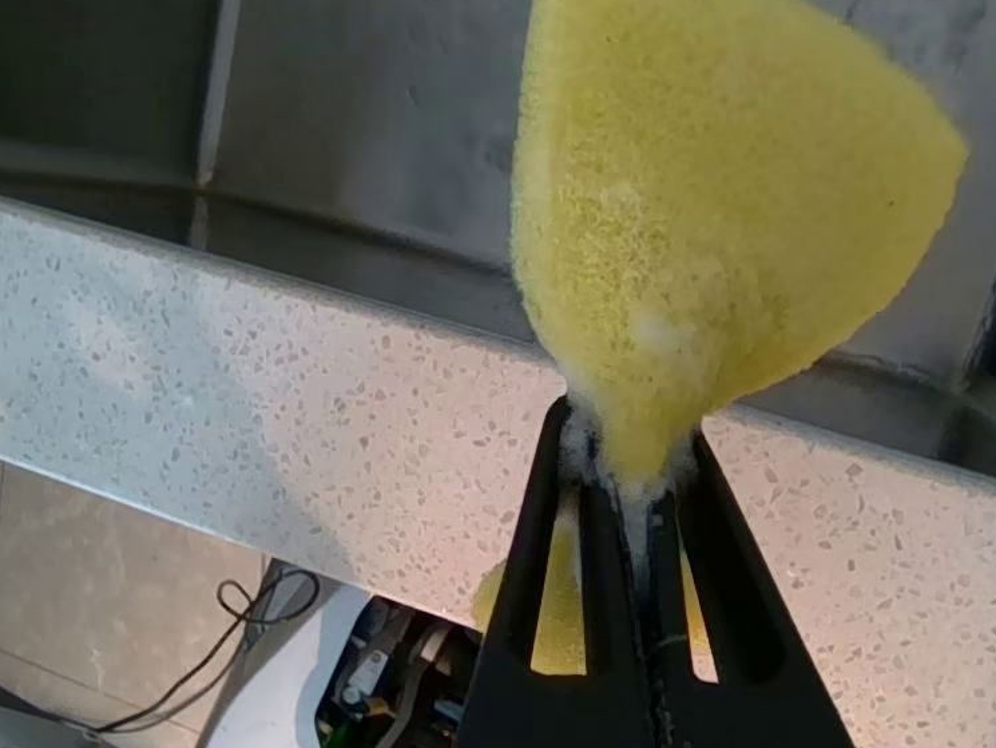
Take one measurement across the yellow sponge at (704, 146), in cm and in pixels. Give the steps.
Actual size ≈ 4.8 cm
Endpoints: (521, 289), (853, 32)
Apparent size = √((853 - 521)² + (289 - 32)²) = 420 px
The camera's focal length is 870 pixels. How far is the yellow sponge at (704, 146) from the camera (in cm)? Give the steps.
Distance = focal length · actual size / apparent size = 870 · 4.8 / 420 = 9.9 cm
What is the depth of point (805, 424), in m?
0.28
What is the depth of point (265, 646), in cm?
110.3
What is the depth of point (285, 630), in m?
1.09
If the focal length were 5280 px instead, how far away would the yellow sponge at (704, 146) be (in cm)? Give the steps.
Distance = focal length · actual size / apparent size = 5280 · 4.8 / 420 = 60.3 cm
